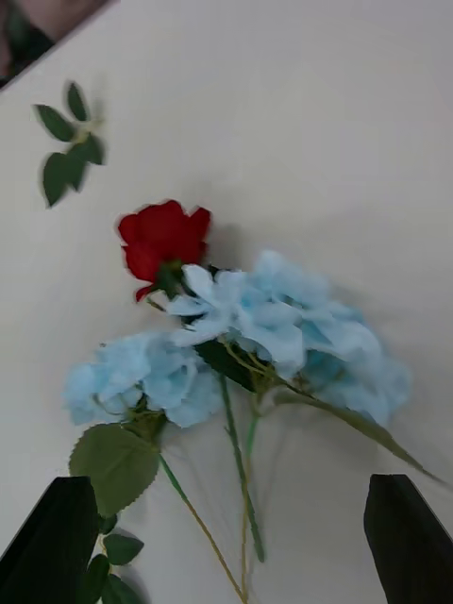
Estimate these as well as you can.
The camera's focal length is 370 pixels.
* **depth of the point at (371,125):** 11 inches
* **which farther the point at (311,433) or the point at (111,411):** The point at (111,411)
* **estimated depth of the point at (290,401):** 11 inches
